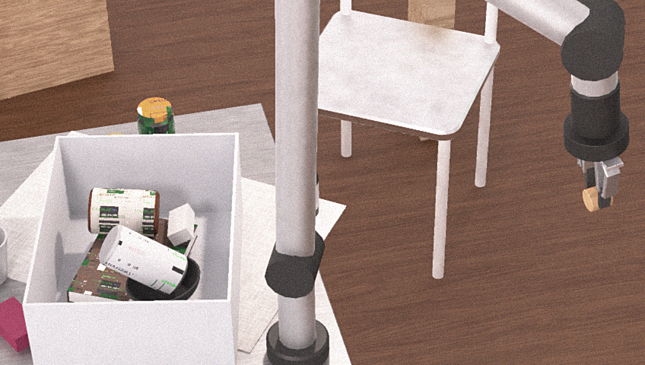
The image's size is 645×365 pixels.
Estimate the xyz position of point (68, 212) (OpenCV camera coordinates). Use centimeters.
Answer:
(-43.2, 5.1, 255.2)

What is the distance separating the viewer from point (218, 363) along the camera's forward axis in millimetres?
2248

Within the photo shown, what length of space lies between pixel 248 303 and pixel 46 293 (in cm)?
32.0

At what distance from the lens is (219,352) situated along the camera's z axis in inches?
87.92

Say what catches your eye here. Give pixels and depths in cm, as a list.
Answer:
- can [123, 211]: 239.1 cm

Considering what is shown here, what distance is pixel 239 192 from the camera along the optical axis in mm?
2468

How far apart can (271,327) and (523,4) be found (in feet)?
2.450

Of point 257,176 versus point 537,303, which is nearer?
point 257,176

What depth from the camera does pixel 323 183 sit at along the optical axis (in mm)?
4023

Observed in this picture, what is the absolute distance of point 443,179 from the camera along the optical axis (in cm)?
352.7

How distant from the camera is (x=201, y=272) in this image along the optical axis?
8.075 feet

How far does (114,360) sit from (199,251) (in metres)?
0.319

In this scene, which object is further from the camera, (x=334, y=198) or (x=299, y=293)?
(x=334, y=198)

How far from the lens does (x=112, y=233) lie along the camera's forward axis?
227.1cm

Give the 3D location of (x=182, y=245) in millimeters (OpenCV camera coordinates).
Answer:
(-225, 103, 2426)

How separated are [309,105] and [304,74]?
0.178ft

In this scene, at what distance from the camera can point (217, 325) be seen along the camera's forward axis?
2.198 metres

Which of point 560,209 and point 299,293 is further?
point 560,209
